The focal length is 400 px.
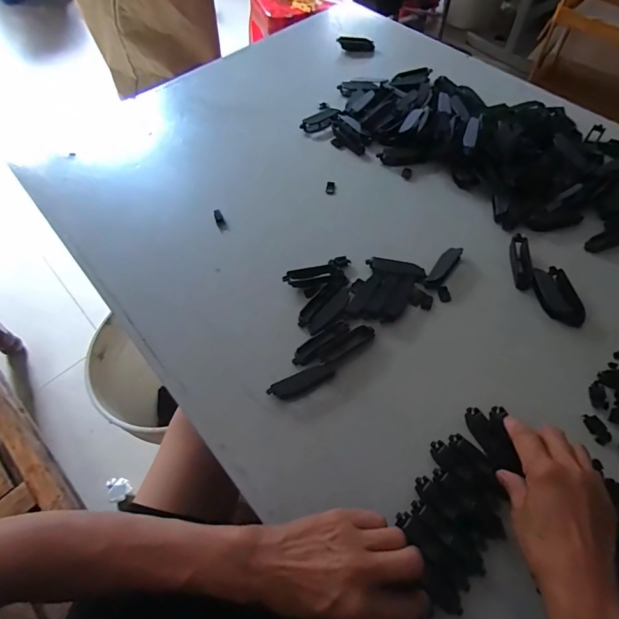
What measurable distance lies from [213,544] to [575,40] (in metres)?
1.983

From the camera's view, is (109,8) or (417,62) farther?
(109,8)

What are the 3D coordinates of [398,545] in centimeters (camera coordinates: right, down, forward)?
(6.5, 17.2, 29.0)

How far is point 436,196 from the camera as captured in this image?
1.888 feet

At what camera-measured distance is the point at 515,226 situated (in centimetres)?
54.5

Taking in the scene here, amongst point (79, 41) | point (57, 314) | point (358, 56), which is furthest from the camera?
point (79, 41)

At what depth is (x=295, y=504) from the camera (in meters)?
0.384

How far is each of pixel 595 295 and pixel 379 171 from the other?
338 mm

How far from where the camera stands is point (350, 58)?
783 millimetres

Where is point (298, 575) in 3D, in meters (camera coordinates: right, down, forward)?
(-0.008, 0.191, 0.286)

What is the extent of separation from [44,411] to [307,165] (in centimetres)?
100.0

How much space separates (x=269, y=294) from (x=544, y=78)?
5.824 ft

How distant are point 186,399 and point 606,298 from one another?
500mm

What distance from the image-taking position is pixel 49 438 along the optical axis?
1.011m

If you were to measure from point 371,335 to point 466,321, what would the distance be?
118 millimetres

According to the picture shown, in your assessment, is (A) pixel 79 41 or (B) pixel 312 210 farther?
(A) pixel 79 41

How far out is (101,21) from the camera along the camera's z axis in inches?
43.89

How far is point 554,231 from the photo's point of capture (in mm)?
536

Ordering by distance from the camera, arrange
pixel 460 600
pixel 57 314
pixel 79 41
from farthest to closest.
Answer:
1. pixel 79 41
2. pixel 57 314
3. pixel 460 600

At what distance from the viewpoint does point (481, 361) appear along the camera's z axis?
447 millimetres

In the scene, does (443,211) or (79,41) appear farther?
(79,41)

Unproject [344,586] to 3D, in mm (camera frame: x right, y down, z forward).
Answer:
(24, 189, 271)

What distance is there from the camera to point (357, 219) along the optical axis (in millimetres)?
561
